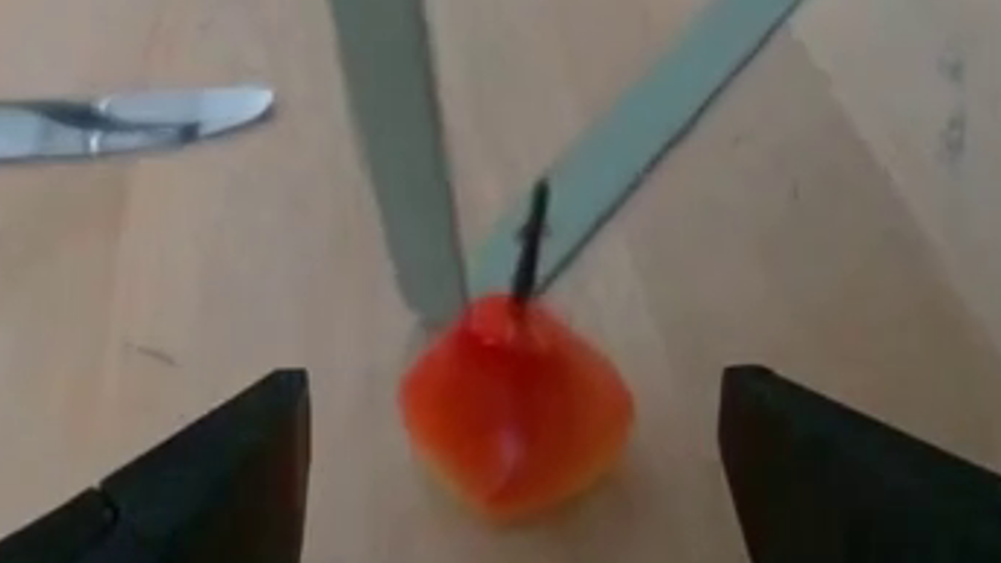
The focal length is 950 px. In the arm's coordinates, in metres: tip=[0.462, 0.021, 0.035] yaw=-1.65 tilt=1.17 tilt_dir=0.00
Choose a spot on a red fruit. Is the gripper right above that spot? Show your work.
Red fruit: at (518, 401)
Going straight down, the gripper lands at: (527, 481)
Gap right in the picture ≈ 0.001 m
Gap up in the picture ≈ 0.006 m
Picture right, in the arm's axes = (cos(yaw), sin(yaw)) = (cos(-1.65), sin(-1.65)) = (-0.079, -0.997)
Picture up, in the arm's axes = (-sin(yaw), cos(yaw)) = (0.997, -0.079)
Move = gap right × picture right + gap up × picture up = 0.001 × (-0.079, -0.997) + 0.006 × (0.997, -0.079) = (0.006, -0.001) m
New position = tip + move = (0.462, 0.021) + (0.006, -0.001) = (0.468, 0.020) m
Distance to move = √(0.006² + (-0.001)²) = 0.006 m
Lined up (within 0.02 m)? 0.006 < 0.02, so yes
